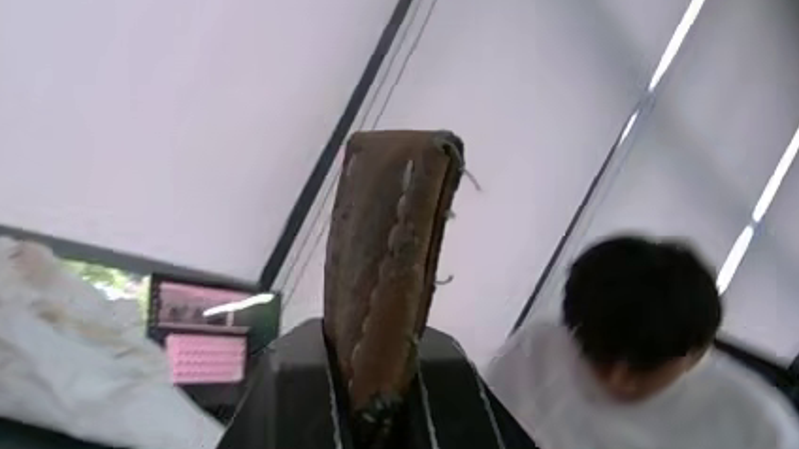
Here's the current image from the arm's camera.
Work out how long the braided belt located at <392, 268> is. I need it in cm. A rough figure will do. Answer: Roughly 3 centimeters at its longest.
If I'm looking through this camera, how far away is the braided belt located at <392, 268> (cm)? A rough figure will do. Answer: Its depth is about 7 centimeters.
